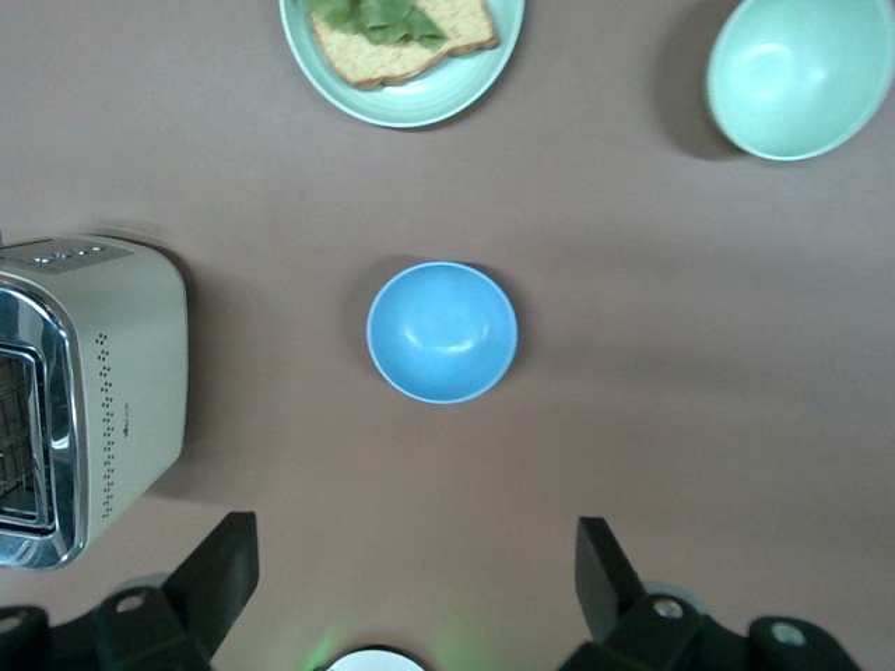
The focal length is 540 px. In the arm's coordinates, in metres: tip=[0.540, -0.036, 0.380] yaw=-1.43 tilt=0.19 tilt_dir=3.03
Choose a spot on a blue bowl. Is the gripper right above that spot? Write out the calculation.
Blue bowl: pixel (442, 332)
Going straight down, the gripper lands at: (458, 301)
Offset right in the image ≈ -0.017 m
Offset up in the image ≈ -0.031 m
Image right, in the arm's axes = (cos(yaw), sin(yaw)) = (cos(-1.43), sin(-1.43)) = (0.140, -0.990)
Image up, in the arm's axes = (-sin(yaw), cos(yaw)) = (0.990, 0.140)
Move = offset right × image right + offset up × image up = -0.017 × (0.140, -0.990) + (-0.031) × (0.990, 0.140) = (-0.033, 0.012) m
Goal = tip + move = (0.540, -0.036) + (-0.033, 0.012) = (0.507, -0.024) m
Distance to move = √((-0.033)² + 0.012²) = 0.035 m
Lined up (within 0.02 m)? 0.035 ≥ 0.02, so no
